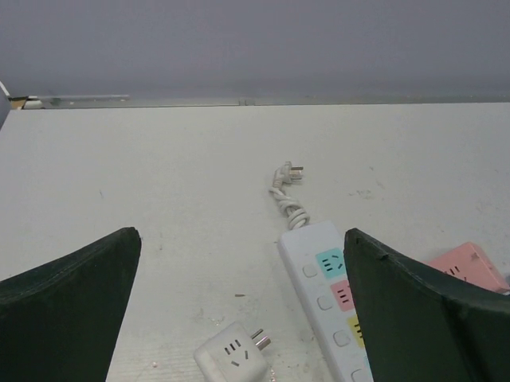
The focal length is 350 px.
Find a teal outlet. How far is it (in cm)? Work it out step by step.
Location: (330, 259)
Opposite edges: (328, 251), (337, 276)
Apparent size = sqrt((337 - 328)^2 + (276 - 251)^2) = 27 px
Actual size: about 3.2 cm
Distance from the camera = focal length * actual size / apparent size = 350 * 3.2 / 27 = 41.5 cm
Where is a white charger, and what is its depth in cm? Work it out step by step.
Location: (229, 358)
Opposite edges: (194, 351), (260, 351)
Apparent size = 260 - 194 = 66 px
Actual size: about 6.5 cm
Distance from the camera = focal length * actual size / apparent size = 350 * 6.5 / 66 = 34.5 cm
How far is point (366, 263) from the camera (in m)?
0.119
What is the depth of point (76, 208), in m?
0.497
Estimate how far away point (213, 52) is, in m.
0.592
